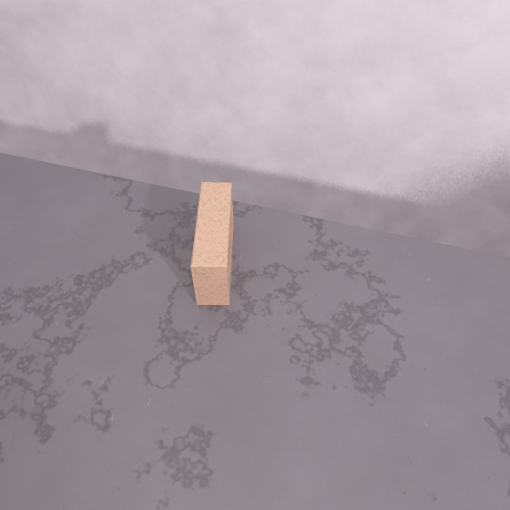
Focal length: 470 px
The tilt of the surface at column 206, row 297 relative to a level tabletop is 90°.
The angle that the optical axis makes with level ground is 50°.
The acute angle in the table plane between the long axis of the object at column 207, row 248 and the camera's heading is 0°.
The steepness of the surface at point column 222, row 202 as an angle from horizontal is 0°.
